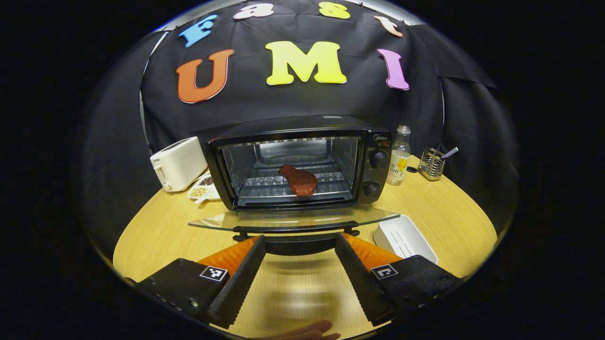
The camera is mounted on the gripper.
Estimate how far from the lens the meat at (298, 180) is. 302 millimeters
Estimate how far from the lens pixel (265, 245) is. 129 millimeters
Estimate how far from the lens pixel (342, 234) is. 130 millimeters
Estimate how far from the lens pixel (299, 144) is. 456 millimeters
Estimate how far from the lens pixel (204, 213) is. 309 millimeters
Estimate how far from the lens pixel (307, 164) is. 418 millimeters
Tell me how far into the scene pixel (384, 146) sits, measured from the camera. 222 millimeters
